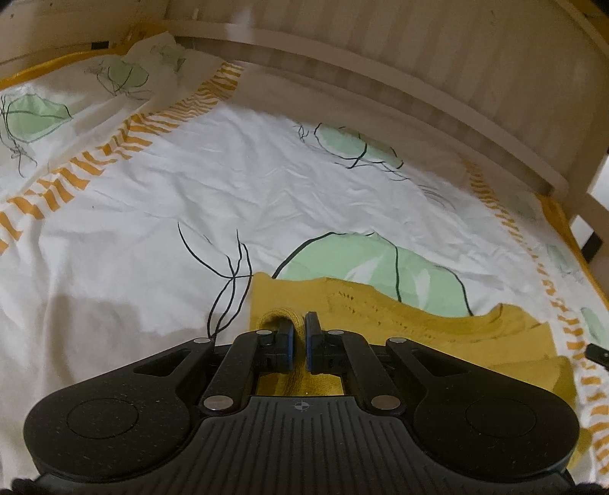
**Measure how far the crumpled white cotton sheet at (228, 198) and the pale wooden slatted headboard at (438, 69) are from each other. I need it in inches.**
37.2 inches.

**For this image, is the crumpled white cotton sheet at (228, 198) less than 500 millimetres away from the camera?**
Yes.

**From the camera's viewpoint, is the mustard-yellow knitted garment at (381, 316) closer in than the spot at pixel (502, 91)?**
Yes.

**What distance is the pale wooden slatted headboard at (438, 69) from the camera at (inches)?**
30.5 inches.

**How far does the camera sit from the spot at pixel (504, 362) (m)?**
0.237 metres.

